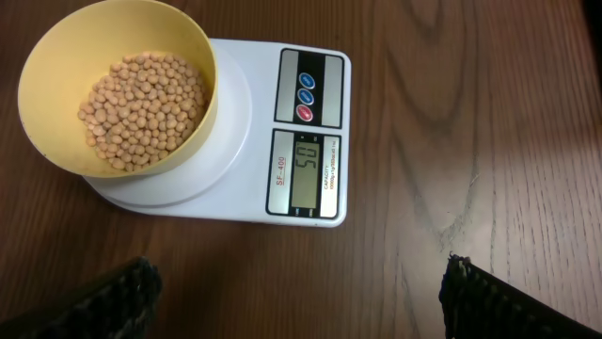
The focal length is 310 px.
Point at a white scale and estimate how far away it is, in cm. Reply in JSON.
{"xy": [283, 133], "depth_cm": 24.4}
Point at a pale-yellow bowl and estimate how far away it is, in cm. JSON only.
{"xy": [118, 89], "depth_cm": 22.2}
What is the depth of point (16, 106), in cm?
27.3
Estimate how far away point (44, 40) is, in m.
0.191
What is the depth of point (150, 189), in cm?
21.5
